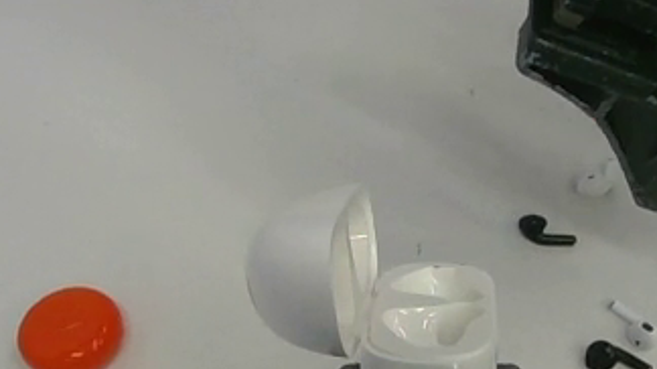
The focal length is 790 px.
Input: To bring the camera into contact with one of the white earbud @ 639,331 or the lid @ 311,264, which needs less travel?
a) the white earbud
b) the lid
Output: b) the lid
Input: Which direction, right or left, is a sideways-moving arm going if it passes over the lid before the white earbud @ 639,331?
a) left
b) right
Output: b) right
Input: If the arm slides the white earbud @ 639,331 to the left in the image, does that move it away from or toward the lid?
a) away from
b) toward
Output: b) toward
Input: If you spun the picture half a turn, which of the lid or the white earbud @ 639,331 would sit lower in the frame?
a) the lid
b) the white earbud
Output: a) the lid
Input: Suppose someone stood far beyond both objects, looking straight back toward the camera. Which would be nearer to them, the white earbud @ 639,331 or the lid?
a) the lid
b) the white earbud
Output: b) the white earbud
